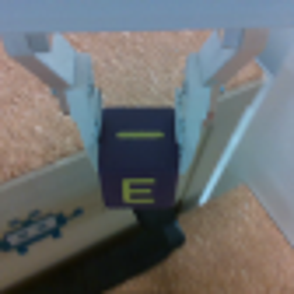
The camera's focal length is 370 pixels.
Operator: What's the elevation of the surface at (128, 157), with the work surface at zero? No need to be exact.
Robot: 68 millimetres.
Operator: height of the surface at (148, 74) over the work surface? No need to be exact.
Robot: 0 millimetres.
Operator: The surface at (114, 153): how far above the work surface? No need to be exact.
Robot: 68 millimetres.
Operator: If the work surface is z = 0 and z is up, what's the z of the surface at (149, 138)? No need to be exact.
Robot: 67 millimetres.
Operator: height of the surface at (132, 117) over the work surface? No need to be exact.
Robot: 67 millimetres.
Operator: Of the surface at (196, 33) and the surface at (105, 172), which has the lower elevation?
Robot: The surface at (196, 33).
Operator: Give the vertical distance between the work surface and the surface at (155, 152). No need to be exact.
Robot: 67 millimetres.
